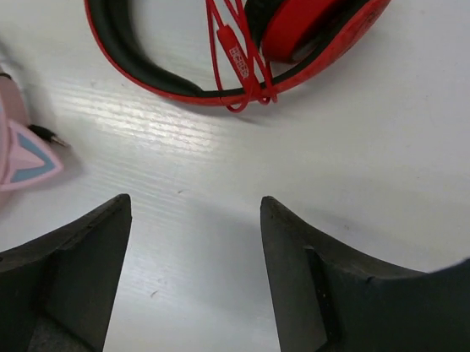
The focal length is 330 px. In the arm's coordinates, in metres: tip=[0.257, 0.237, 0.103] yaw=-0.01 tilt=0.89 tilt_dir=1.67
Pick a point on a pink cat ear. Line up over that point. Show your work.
Pink cat ear: pixel (26, 159)
Where the gripper would land: (217, 190)
Error right in the picture ≈ -0.131 m
Error up in the picture ≈ 0.023 m
Picture right, in the arm's axes = (cos(yaw), sin(yaw)) = (cos(-0.01), sin(-0.01)) = (1.000, -0.010)
Picture up, in the arm's axes = (-sin(yaw), cos(yaw)) = (0.010, 1.000)
Move = error right × picture right + error up × picture up = -0.131 × (1.000, -0.010) + 0.023 × (0.010, 1.000) = (-0.131, 0.024) m
Target = tip + move = (0.257, 0.237) + (-0.131, 0.024) = (0.126, 0.261) m
Distance to move = √((-0.131)² + 0.024²) = 0.133 m
Lined up to begin with (within 0.02 m)? 0.133 ≥ 0.02, so no
